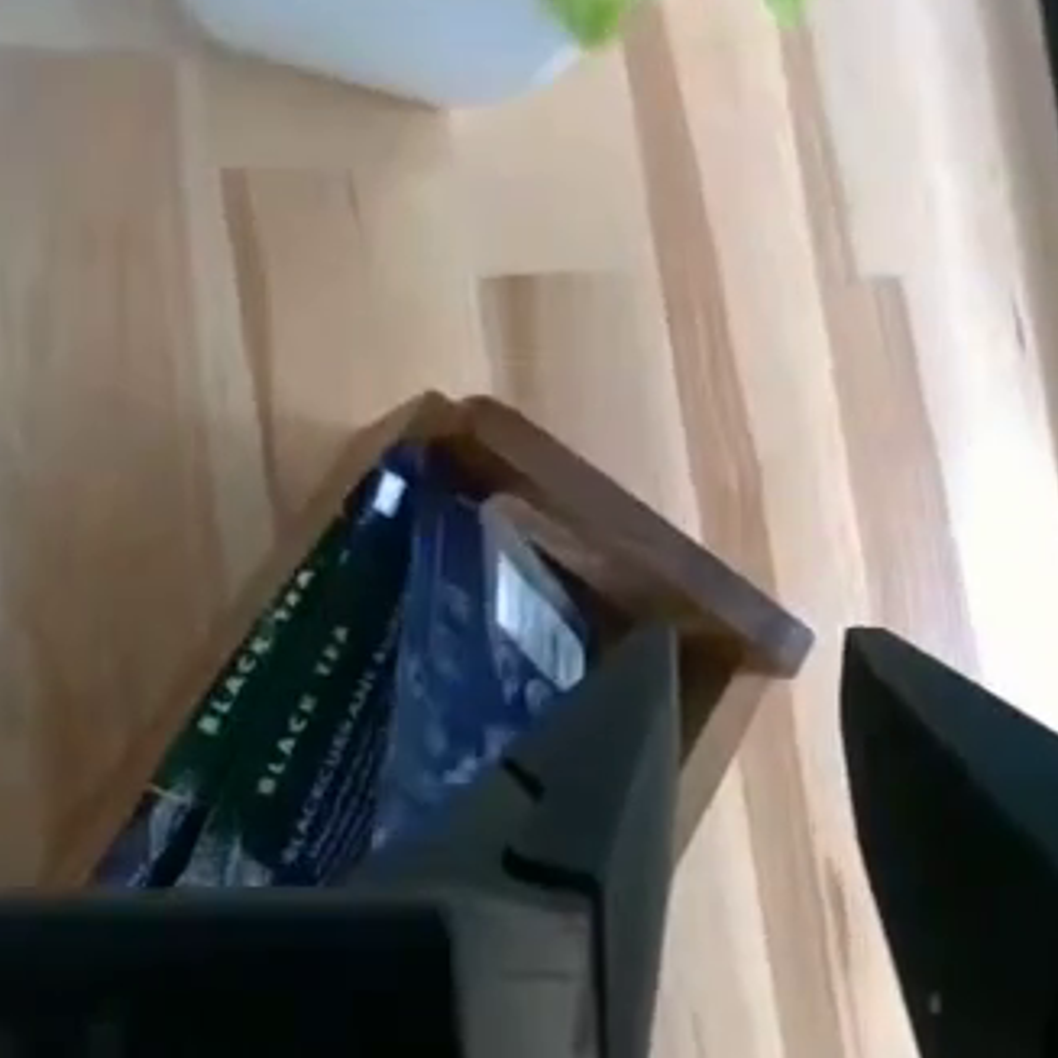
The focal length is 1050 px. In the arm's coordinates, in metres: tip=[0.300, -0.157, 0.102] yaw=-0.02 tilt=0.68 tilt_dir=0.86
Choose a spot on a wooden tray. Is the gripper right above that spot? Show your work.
Wooden tray: at (645, 571)
Spot straight below the gripper: (472, 653)
Error right in the picture ≈ 0.005 m
Error up in the picture ≈ 0.012 m
Picture right, in the arm's axes = (cos(yaw), sin(yaw)) = (cos(-0.02), sin(-0.02)) = (1.000, -0.020)
Picture up, in the arm's axes = (-sin(yaw), cos(yaw)) = (0.020, 1.000)
Move = error right * picture right + error up * picture up = 0.005 * (1.000, -0.020) + 0.012 * (0.020, 1.000) = (0.005, 0.012) m
Target = tip + move = (0.300, -0.157) + (0.005, 0.012) = (0.305, -0.145) m
Distance to move = sqrt(0.005^2 + 0.012^2) = 0.013 m
Lined up (within 0.02 m)? 0.013 < 0.02, so yes
